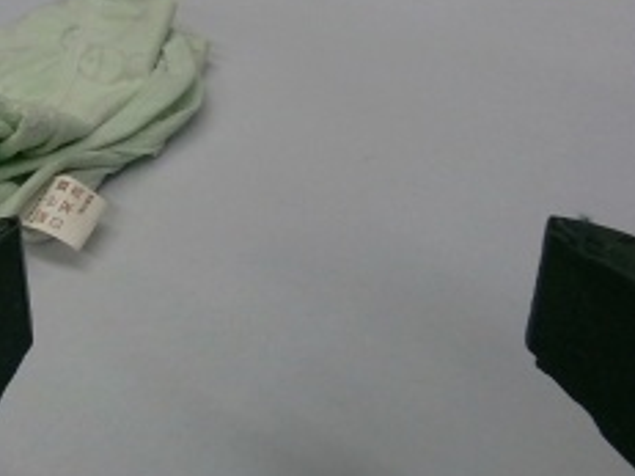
* **measured depth of pixel [191, 53]:** 24 cm
* **pixel [471, 339] vs pixel [152, 471] nearer:** pixel [152, 471]
* **nearer item, pixel [138, 12] vs pixel [292, 243]:** pixel [292, 243]
* **lens-to-pixel [64, 185] distance:** 18 cm
* **camera depth of pixel [53, 9]:** 25 cm
* **pixel [191, 53] distance from pixel [138, 12]:** 3 cm
